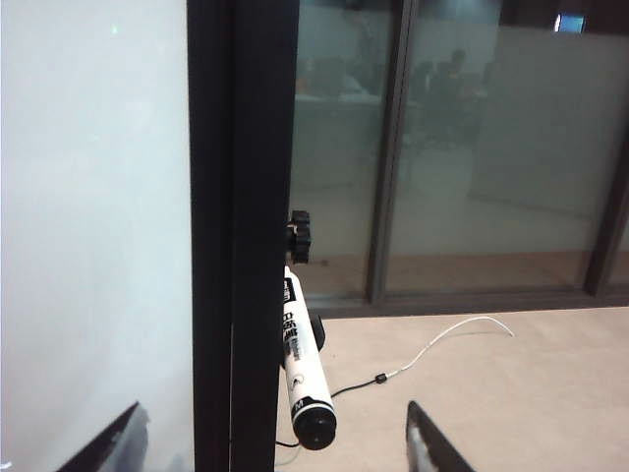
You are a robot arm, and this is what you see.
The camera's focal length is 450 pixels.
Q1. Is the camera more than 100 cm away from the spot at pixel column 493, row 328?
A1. yes

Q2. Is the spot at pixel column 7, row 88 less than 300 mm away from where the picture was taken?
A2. yes

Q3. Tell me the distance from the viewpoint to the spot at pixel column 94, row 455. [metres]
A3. 0.079

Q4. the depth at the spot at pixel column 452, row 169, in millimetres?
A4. 1576

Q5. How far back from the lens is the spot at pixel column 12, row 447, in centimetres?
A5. 19.4

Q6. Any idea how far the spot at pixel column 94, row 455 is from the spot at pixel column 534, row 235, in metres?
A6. 1.897

